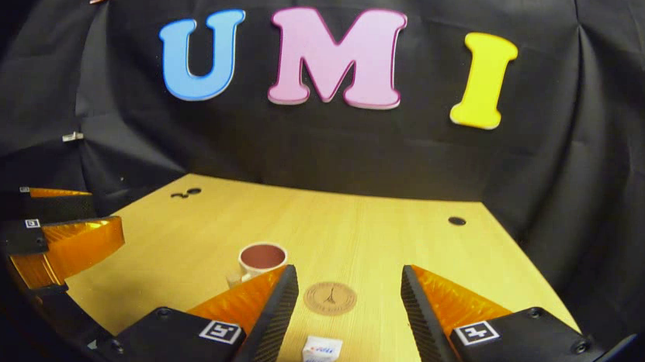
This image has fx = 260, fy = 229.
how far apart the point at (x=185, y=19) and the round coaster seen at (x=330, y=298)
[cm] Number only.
92.8

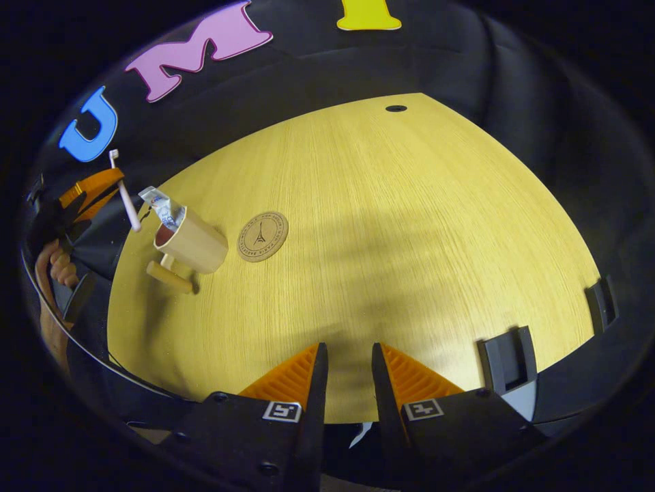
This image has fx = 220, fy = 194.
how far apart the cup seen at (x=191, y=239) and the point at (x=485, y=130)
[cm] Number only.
76.6

